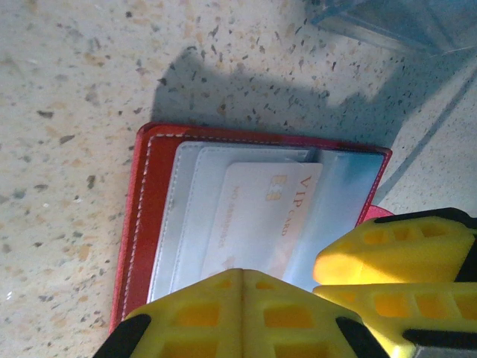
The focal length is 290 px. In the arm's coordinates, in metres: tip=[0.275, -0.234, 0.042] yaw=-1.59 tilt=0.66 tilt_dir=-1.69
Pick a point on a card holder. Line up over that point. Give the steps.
Card holder: at (141, 209)
Going straight down, the gripper lands at: (203, 243)
Gap right in the image ≈ -0.019 m
Gap up in the image ≈ 0.023 m
Image right, in the arm's axes = (cos(yaw), sin(yaw)) = (cos(-1.59), sin(-1.59)) = (-0.019, -1.000)
Image up, in the arm's axes = (-sin(yaw), cos(yaw)) = (1.000, -0.019)
Move = gap right · image right + gap up · image up = -0.019 · (-0.019, -1.000) + 0.023 · (1.000, -0.019) = (0.023, 0.019) m
Goal = tip + move = (0.275, -0.234) + (0.023, 0.019) = (0.298, -0.215) m
Length of the move = √(0.023² + 0.019²) = 0.030 m
Lined up to begin with (within 0.02 m)? 0.030 ≥ 0.02, so no
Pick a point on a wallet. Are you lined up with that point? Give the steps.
Wallet: at (137, 224)
Going straight down, the gripper lands at: (203, 243)
Gap right in the image ≈ -0.021 m
Gap up in the image ≈ 0.018 m
Image right, in the arm's axes = (cos(yaw), sin(yaw)) = (cos(-1.59), sin(-1.59)) = (-0.019, -1.000)
Image up, in the arm's axes = (-sin(yaw), cos(yaw)) = (1.000, -0.019)
Move = gap right · image right + gap up · image up = -0.021 · (-0.019, -1.000) + 0.018 · (1.000, -0.019) = (0.018, 0.021) m
Goal = tip + move = (0.275, -0.234) + (0.018, 0.021) = (0.293, -0.213) m
Length of the move = √(0.018² + 0.021²) = 0.028 m
Lined up (within 0.02 m)? 0.028 ≥ 0.02, so no
